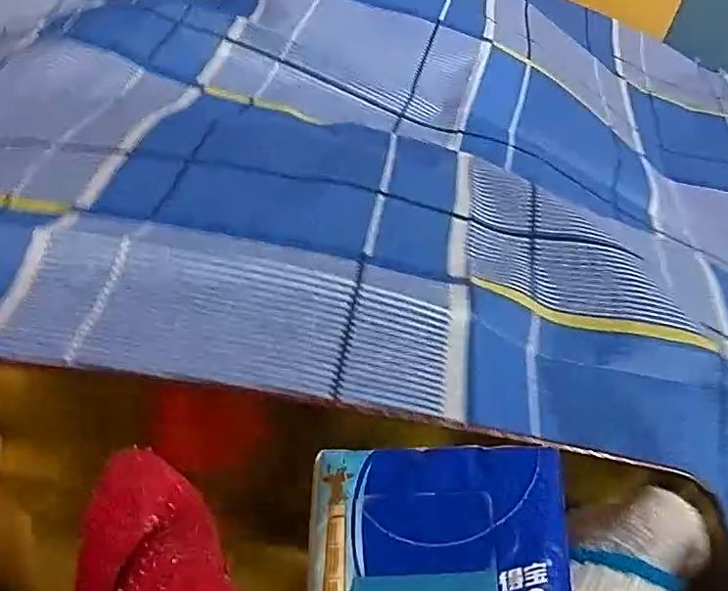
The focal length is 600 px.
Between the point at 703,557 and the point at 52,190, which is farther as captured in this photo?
the point at 52,190

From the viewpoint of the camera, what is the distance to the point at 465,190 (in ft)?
1.016

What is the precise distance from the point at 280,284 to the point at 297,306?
0.54 inches

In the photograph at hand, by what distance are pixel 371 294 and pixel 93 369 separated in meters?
0.127

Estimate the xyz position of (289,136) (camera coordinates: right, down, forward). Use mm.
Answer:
(-42, -89, 325)

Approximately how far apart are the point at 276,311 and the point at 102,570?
0.133 metres

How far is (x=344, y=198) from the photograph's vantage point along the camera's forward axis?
0.286 metres

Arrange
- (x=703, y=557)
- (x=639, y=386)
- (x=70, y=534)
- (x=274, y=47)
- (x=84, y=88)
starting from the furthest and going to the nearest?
(x=274, y=47)
(x=84, y=88)
(x=639, y=386)
(x=70, y=534)
(x=703, y=557)

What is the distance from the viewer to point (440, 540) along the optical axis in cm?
10.6

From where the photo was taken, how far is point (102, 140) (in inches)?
11.62

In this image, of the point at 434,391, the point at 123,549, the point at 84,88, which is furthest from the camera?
the point at 84,88

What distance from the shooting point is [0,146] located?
0.281m

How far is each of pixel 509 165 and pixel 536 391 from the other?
0.708 ft

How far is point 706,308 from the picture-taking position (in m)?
0.311

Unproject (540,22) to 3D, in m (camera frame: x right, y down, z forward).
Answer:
(0.162, -0.285, 0.548)

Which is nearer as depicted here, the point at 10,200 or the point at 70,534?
the point at 70,534

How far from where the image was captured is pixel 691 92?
0.624 metres

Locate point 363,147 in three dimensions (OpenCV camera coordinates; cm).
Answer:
(-0.2, -8.3, 32.8)

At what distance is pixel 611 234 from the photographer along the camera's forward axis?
0.304 metres

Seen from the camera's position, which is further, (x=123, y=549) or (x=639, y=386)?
(x=639, y=386)

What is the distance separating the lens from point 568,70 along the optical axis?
509 mm

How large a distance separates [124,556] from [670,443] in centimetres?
21.0

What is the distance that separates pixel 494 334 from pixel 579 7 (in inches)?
24.14
